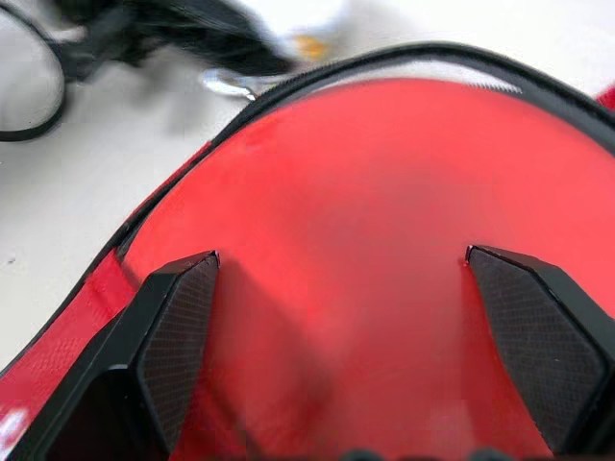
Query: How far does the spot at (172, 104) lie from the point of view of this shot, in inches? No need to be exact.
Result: 7 in
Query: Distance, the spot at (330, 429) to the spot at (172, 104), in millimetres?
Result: 150 mm
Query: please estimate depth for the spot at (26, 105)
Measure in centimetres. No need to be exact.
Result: 18 cm
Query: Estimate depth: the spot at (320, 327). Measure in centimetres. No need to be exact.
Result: 9 cm
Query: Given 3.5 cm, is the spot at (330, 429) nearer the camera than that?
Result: nope
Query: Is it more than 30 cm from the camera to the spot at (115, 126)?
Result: nope
